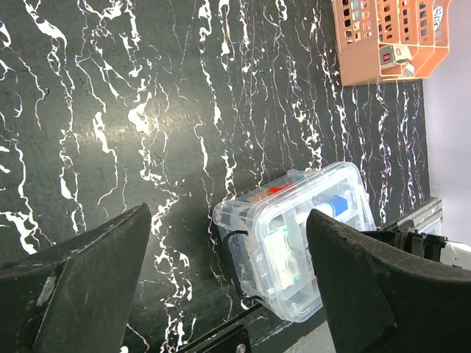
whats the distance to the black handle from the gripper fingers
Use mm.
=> 324 mm
